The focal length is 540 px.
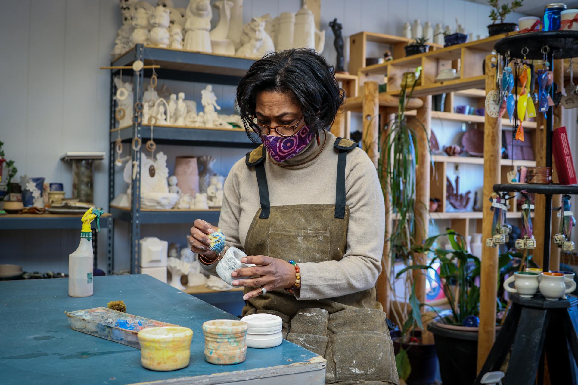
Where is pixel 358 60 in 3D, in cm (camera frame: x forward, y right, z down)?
(475, 61, -115)

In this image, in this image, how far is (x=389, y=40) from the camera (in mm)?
4938

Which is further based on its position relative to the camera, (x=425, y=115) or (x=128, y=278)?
(x=425, y=115)

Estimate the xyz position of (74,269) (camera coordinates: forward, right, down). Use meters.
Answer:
(1.65, -0.65, 0.23)

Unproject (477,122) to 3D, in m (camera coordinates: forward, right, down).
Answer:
(5.71, 1.98, -0.73)

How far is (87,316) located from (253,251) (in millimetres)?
552

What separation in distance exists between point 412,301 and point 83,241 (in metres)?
1.92

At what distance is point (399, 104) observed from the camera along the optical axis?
3305 millimetres

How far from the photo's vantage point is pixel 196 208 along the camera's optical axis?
3.62 meters

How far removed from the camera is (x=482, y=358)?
2621mm

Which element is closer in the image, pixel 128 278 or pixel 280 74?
pixel 280 74

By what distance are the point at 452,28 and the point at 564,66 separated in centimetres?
299

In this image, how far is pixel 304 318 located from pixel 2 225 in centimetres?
231

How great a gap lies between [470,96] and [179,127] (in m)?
3.42

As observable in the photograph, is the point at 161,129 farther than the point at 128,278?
Yes

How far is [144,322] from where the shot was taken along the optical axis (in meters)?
1.20

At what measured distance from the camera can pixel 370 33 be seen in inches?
185

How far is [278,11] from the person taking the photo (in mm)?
4520

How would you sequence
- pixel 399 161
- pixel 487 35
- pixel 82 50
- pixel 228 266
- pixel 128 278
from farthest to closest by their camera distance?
pixel 487 35 > pixel 82 50 > pixel 399 161 > pixel 128 278 > pixel 228 266

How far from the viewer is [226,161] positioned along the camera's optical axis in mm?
4293

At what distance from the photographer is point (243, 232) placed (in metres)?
1.69

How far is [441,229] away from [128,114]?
3.26 m

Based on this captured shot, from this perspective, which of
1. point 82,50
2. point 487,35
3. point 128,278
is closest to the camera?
point 128,278
